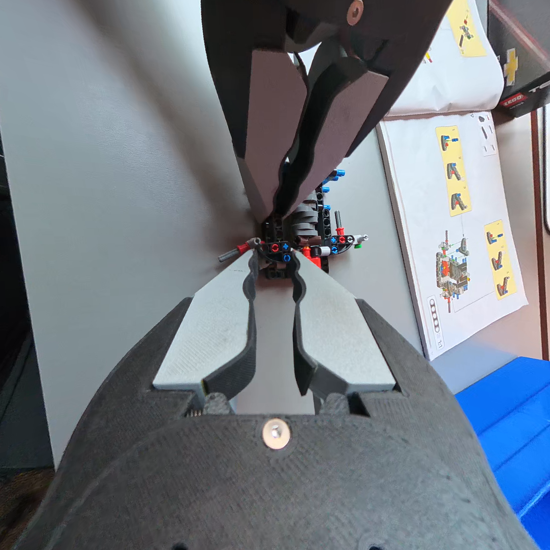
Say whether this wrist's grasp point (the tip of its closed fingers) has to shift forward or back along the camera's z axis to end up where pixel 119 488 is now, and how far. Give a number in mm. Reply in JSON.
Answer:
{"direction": "back", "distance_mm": 111}

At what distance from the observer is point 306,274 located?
4.35 inches

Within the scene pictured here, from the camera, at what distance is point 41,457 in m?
0.220

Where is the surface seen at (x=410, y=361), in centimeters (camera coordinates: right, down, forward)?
(4.1, 2.6, 7.0)

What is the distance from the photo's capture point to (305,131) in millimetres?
123

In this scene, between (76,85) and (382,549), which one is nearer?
(382,549)

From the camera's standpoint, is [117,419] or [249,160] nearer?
[117,419]

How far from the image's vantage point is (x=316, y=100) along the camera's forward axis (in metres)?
0.109

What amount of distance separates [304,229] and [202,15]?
11.9 cm

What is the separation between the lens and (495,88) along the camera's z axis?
271 millimetres

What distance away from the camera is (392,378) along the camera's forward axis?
65 millimetres

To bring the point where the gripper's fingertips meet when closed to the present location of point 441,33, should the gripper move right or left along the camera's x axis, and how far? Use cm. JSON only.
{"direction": "right", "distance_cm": 18.3}

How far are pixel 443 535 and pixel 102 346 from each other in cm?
18.0

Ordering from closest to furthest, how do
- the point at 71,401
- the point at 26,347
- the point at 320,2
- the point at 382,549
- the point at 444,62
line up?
the point at 382,549 < the point at 320,2 < the point at 71,401 < the point at 26,347 < the point at 444,62

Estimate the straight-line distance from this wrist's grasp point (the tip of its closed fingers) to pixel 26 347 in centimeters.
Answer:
25.0

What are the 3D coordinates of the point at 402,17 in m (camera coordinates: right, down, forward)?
(0.045, -0.091, 0.082)

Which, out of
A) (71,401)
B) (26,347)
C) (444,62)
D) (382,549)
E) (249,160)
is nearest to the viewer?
(382,549)

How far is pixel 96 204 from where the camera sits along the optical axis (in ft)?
0.490

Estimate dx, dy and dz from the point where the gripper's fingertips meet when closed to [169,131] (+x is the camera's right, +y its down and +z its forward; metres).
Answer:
(-0.075, -0.088, 0.012)

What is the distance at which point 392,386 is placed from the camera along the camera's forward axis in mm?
64

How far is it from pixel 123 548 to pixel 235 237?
0.535 ft

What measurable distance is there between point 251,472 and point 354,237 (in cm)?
17.6

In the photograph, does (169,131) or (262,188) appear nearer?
(262,188)

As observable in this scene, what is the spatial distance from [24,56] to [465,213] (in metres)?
0.405

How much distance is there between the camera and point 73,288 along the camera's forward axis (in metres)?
0.145

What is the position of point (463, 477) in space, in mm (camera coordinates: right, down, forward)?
(38, 41, 47)
